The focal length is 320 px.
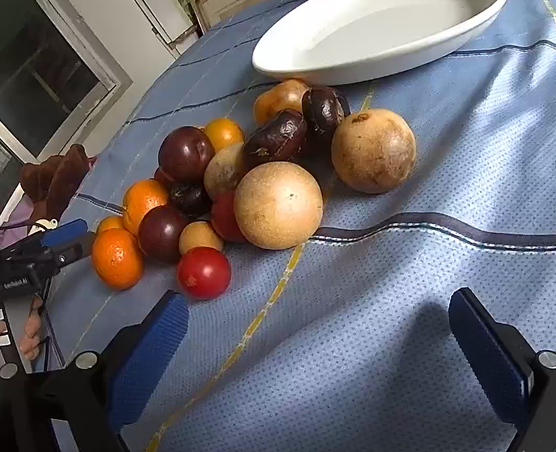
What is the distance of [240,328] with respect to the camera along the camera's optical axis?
15.7 centimetres

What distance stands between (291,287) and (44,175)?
3.092 ft

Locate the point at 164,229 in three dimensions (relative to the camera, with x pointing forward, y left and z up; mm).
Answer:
(200, 73, -3)

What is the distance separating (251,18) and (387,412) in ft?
2.356

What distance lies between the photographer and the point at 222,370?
0.143 m

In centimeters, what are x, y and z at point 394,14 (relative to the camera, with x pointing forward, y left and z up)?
(26.6, -11.4, 21.7)

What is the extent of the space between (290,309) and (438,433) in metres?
0.084

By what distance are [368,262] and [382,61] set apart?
0.128 m

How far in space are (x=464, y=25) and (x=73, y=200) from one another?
584 millimetres

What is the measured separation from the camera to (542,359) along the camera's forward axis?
56 mm

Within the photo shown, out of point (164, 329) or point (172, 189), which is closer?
point (164, 329)

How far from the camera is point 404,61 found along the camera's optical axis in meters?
0.176

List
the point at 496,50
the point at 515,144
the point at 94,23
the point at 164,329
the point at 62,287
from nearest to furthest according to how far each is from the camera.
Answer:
the point at 164,329 → the point at 515,144 → the point at 496,50 → the point at 62,287 → the point at 94,23

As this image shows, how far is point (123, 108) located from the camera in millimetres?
1321

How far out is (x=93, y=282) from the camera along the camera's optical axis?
284mm

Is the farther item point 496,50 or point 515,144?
point 496,50

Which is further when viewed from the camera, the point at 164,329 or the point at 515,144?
the point at 515,144

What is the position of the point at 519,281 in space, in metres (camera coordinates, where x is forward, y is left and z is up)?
(0.097, -0.091, -0.023)

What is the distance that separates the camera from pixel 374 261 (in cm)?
13.0

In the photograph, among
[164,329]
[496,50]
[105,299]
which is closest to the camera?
[164,329]

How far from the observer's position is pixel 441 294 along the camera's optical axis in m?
0.111

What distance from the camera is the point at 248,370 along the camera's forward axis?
0.125 metres

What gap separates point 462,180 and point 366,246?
54mm
